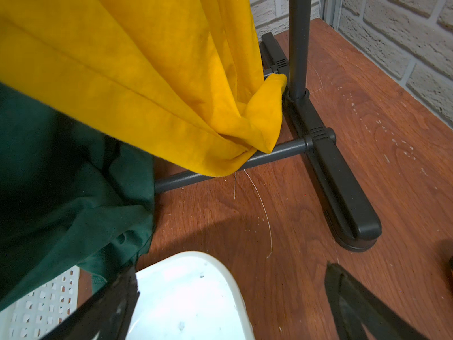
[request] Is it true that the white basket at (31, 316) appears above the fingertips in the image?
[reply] No.
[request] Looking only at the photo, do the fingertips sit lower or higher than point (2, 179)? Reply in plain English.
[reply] The fingertips are lower in the photo.
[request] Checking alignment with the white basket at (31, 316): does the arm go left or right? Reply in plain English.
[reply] To bring the tool in line with the white basket at (31, 316), nudge it left.
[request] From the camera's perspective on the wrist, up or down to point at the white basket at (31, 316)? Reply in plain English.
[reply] From the wrist cam's viewpoint, getting the tool on the white basket at (31, 316) means going down.
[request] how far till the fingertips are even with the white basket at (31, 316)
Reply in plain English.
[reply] Along the tool axis, the white basket at (31, 316) sits beyond the tool tip by 0.038 meters.
